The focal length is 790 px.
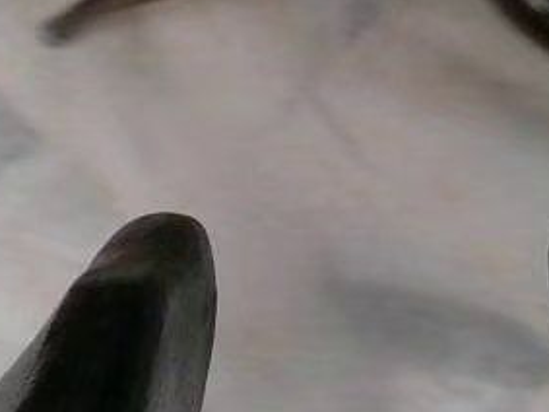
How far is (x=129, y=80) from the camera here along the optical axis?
2.543ft

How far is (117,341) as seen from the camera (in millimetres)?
69

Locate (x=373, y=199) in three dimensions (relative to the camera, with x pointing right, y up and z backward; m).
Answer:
(0.088, 0.006, -0.693)

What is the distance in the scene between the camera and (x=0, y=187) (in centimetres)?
75.9

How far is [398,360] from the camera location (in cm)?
64.9

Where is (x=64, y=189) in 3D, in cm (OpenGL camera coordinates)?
(-19.9, 1.5, -75.0)

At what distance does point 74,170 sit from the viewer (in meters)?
0.76

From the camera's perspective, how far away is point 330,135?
721mm

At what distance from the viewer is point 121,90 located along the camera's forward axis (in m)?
0.77

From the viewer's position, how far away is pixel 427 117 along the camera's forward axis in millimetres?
715

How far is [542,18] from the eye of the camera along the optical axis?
55.6 centimetres

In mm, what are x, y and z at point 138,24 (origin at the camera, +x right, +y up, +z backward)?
(-136, 182, -787)

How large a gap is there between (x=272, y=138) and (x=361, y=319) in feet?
0.61
